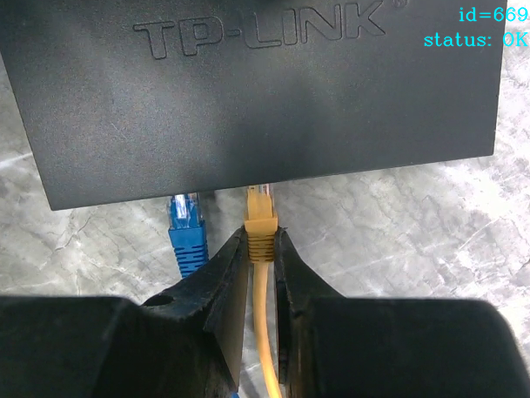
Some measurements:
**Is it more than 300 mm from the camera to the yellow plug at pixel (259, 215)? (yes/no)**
no

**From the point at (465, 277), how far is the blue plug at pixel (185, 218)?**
~138 mm

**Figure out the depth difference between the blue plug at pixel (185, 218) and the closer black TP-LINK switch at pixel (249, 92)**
~21 mm

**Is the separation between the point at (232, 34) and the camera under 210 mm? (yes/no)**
yes

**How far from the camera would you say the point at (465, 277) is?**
~167 mm

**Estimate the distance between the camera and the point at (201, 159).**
~116 mm

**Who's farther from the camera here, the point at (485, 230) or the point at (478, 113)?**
the point at (485, 230)

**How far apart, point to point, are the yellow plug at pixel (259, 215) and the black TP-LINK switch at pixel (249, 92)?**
~49 mm

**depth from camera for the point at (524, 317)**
~177 mm

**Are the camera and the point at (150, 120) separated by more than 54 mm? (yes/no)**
yes

